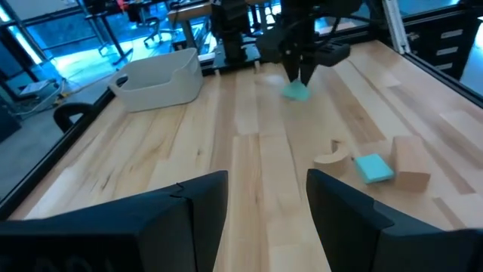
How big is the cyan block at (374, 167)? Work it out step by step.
Physical span ≈ 3.3 cm
Endpoints: (358, 172), (387, 165)
Span in pixels = sqrt((387 - 358)^2 + (172 - 165)^2) = 30 px
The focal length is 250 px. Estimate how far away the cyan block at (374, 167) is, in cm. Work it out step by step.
Distance = focal length * physical span / span in pixels = 250 * 3.3 / 30 = 27.5 cm
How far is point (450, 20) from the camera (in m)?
0.588
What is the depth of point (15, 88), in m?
3.352
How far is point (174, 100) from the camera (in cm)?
55.3
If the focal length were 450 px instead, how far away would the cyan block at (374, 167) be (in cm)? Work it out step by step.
Distance = focal length * physical span / span in pixels = 450 * 3.3 / 30 = 49.5 cm
